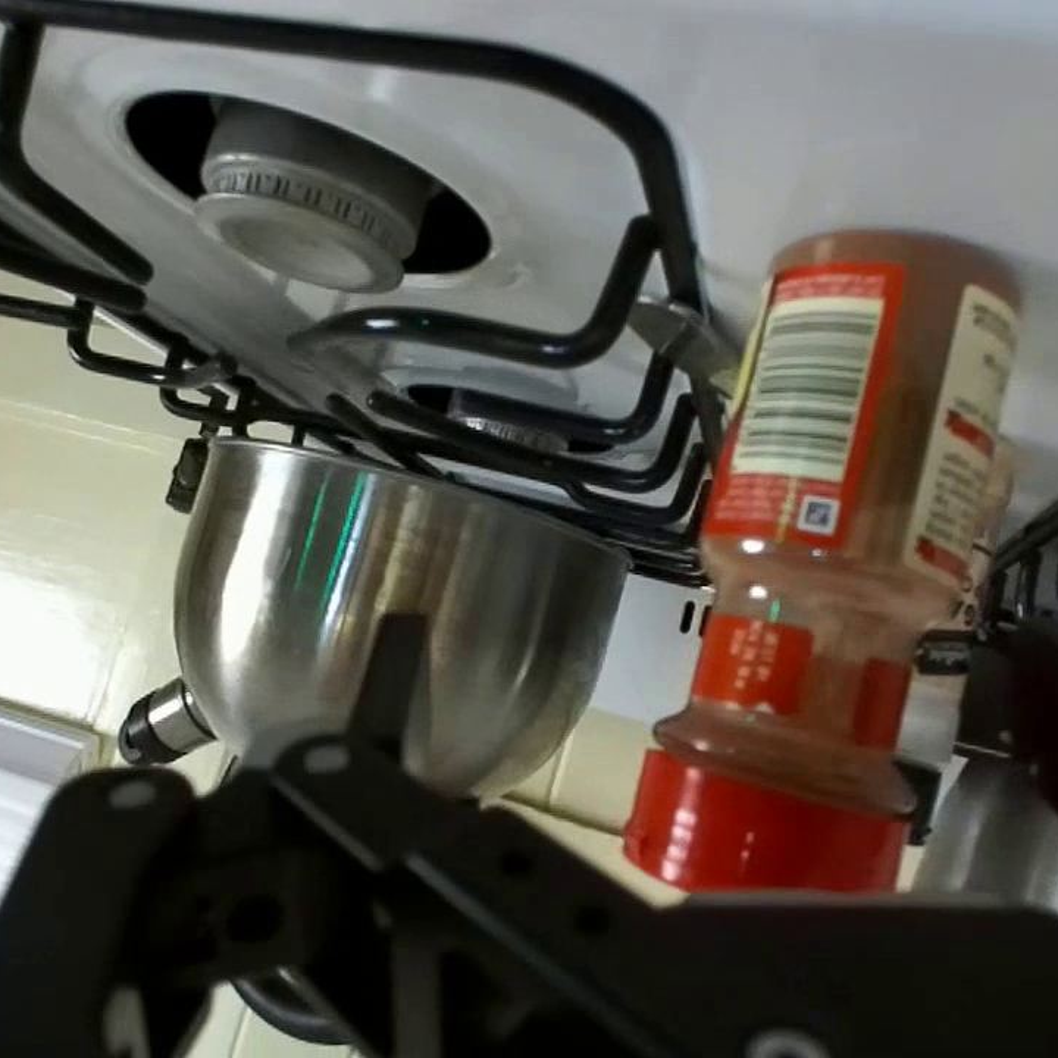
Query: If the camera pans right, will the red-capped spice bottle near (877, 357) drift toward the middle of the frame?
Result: Yes
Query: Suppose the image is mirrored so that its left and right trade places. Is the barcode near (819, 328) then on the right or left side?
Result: Left
